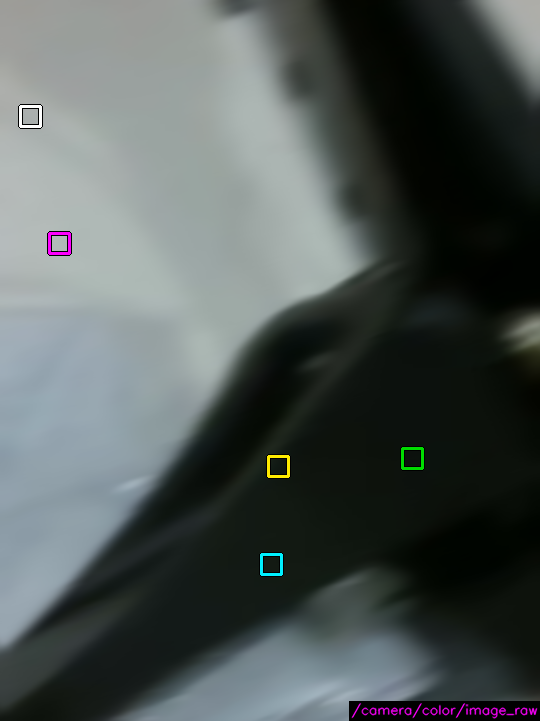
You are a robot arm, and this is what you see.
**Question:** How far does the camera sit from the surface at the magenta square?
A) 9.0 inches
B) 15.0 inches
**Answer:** B) 15.0 inches

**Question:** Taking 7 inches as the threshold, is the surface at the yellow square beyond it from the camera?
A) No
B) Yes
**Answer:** A) No

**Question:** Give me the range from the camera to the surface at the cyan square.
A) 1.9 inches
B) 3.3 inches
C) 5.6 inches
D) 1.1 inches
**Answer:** C) 5.6 inches

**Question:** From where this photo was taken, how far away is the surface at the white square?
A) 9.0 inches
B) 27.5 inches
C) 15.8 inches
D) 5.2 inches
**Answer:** C) 15.8 inches

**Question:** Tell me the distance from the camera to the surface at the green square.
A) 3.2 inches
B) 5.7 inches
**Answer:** B) 5.7 inches

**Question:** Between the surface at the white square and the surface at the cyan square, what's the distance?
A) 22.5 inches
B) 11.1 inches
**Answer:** B) 11.1 inches

